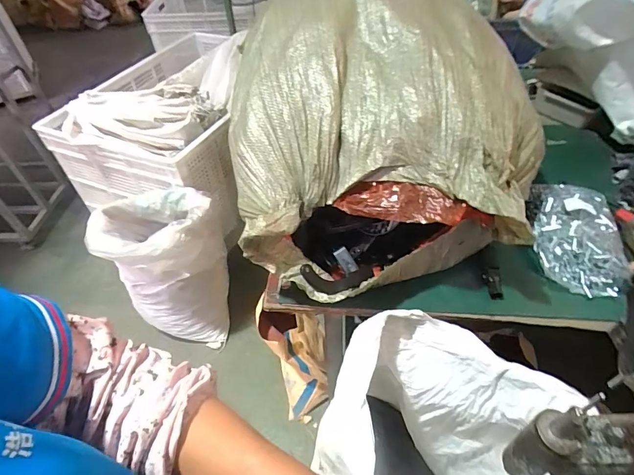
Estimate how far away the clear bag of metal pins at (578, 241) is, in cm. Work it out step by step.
Endpoints: (577, 186), (577, 294)
Real span ≈ 17.1 cm
Span in pixels = 294 - 186 = 108 px
Focal length ≈ 390 px
Depth = focal length · real span / span in pixels = 390 · 17.1 / 108 = 61.8 cm
